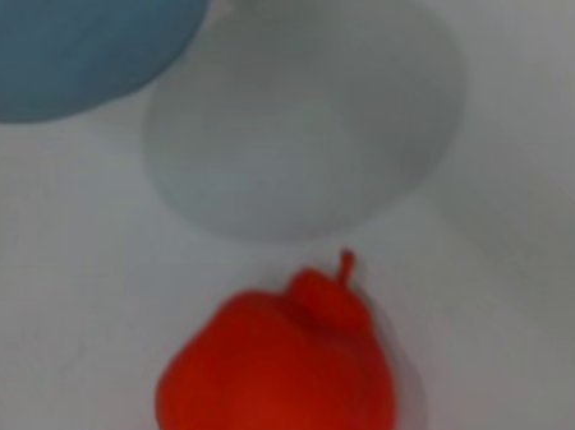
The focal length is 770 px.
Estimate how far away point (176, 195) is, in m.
0.354
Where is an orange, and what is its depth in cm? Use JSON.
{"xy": [279, 383], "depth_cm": 24.2}
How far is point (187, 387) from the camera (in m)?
0.250
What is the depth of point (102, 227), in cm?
35.6
